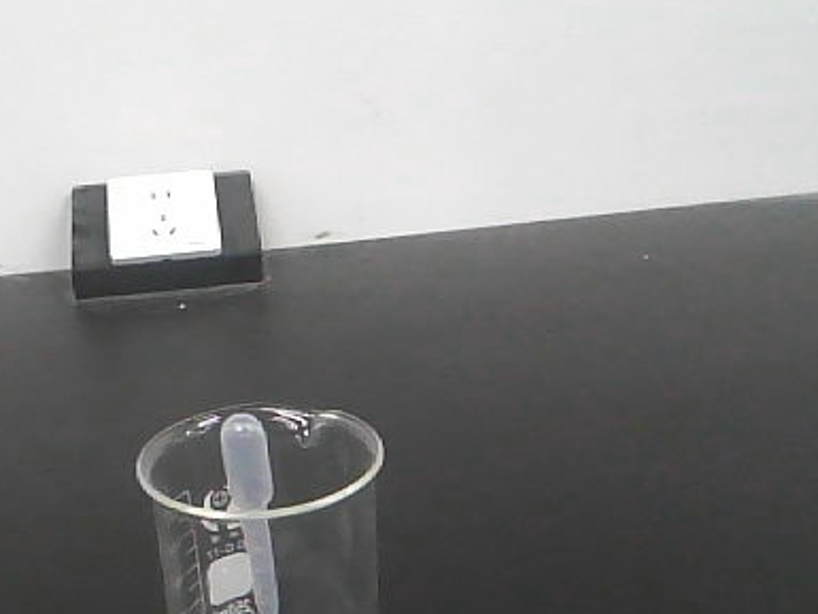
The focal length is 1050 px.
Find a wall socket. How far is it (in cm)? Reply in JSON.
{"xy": [160, 215], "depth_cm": 80.8}
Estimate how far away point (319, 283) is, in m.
0.769
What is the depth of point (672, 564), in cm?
40.3
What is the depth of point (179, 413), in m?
0.581
